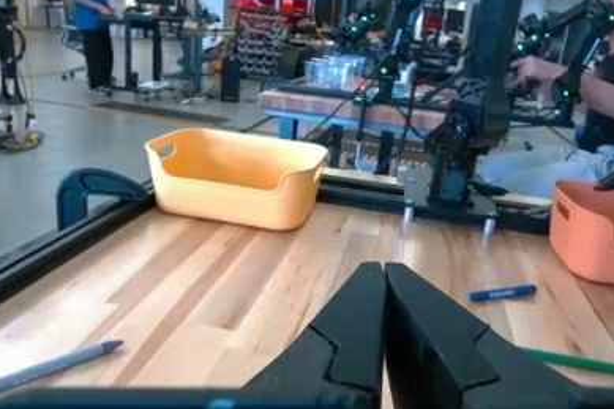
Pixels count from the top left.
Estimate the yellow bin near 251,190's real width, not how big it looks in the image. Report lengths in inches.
7.6 inches
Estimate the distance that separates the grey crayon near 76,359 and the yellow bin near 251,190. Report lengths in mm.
275 millimetres
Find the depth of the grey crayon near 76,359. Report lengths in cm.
34.0 centimetres
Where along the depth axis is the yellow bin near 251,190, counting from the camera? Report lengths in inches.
22.7 inches
